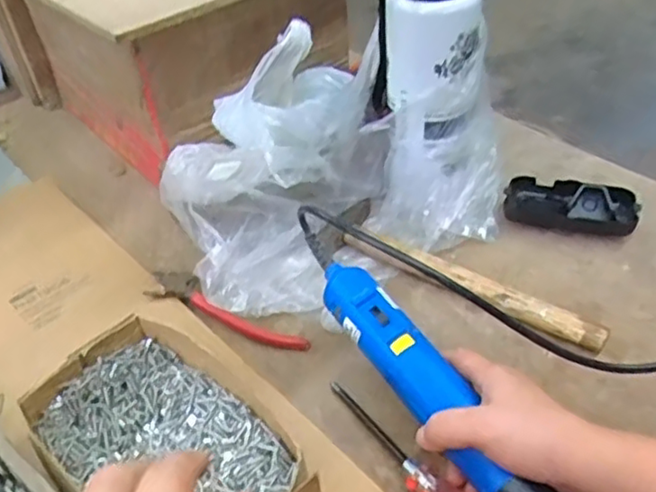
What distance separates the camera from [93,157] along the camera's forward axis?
0.713m

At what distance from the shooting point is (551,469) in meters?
0.345

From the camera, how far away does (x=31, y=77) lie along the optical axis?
30.96 inches

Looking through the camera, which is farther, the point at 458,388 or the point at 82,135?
the point at 82,135

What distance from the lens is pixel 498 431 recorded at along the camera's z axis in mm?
360

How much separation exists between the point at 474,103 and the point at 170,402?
0.333 m

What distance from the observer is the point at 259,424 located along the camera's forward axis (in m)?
0.393

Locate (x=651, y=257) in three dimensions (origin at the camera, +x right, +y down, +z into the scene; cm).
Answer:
(26.5, 0.9, 53.1)

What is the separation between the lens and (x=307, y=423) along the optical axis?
0.436 m

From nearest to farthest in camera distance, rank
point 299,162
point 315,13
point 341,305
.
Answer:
point 341,305 < point 299,162 < point 315,13

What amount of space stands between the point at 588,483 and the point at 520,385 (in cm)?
6.6

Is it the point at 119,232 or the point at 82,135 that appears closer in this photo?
the point at 119,232

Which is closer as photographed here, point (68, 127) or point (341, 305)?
point (341, 305)

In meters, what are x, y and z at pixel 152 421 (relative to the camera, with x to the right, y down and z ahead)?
(-0.116, 0.116, 0.429)

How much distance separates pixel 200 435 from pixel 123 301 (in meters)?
0.171

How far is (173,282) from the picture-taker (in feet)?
1.769

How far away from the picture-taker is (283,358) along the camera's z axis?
0.495m

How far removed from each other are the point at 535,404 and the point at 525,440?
0.027 metres

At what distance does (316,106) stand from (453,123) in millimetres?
137

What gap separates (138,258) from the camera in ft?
1.948

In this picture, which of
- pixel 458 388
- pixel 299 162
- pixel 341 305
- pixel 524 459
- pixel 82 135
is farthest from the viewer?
pixel 82 135

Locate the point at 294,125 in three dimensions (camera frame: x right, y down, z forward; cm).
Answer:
(-2.8, -10.1, 54.3)

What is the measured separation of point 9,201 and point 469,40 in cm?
46.8
